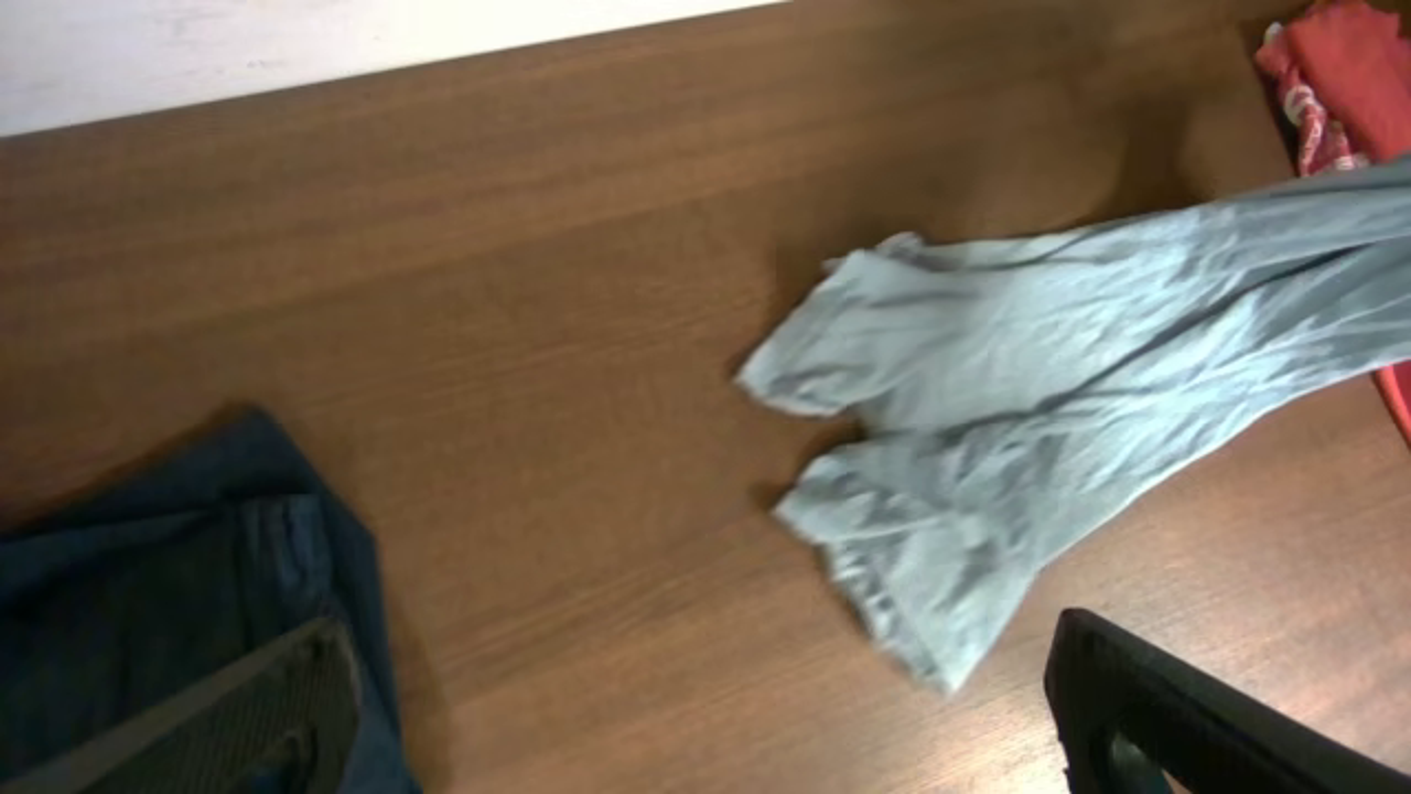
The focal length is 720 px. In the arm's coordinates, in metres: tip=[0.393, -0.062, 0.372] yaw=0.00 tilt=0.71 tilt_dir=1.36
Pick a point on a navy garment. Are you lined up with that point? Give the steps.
Navy garment: pixel (179, 570)
Spot straight below the gripper: (600, 585)
Error right in the image ≈ -0.227 m
Error up in the image ≈ 0.007 m
Image right, in the arm's axes = (cos(yaw), sin(yaw)) = (cos(0.00), sin(0.00)) = (1.000, 0.000)
Image up, in the arm's axes = (-sin(yaw), cos(yaw)) = (0.000, 1.000)
Move = error right × image right + error up × image up = -0.227 × (1.000, 0.000) + 0.007 × (0.000, 1.000) = (-0.227, 0.007) m
New position = tip + move = (0.393, -0.062) + (-0.227, 0.007) = (0.166, -0.055) m
Distance to move = √((-0.227)² + 0.007²) = 0.227 m
Lined up (within 0.02 m)? 0.227 ≥ 0.02, so no
